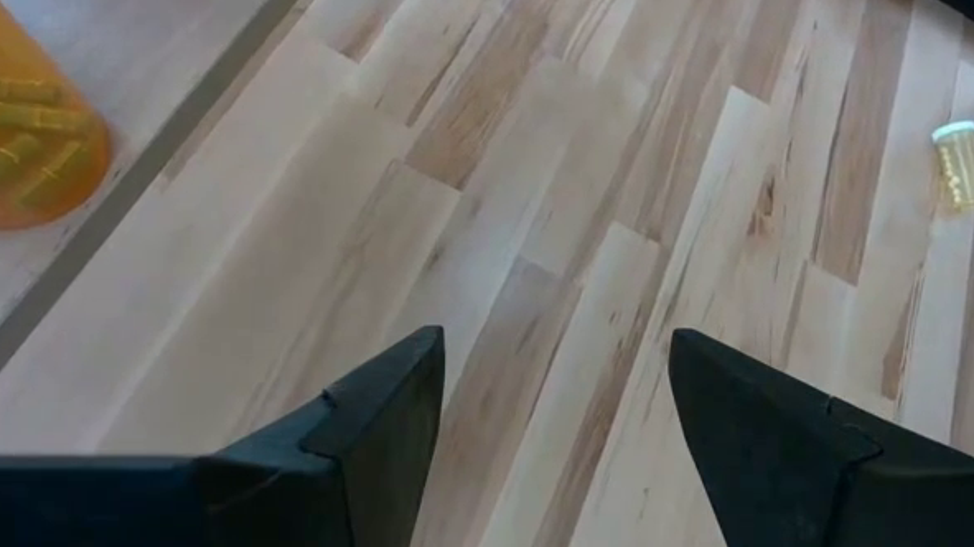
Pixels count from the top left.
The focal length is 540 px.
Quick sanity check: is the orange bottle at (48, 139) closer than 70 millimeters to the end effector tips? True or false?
false
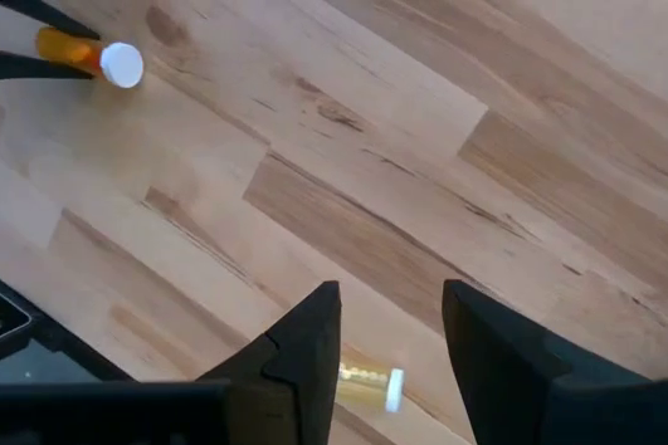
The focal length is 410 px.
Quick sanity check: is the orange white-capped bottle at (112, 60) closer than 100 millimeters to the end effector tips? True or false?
false
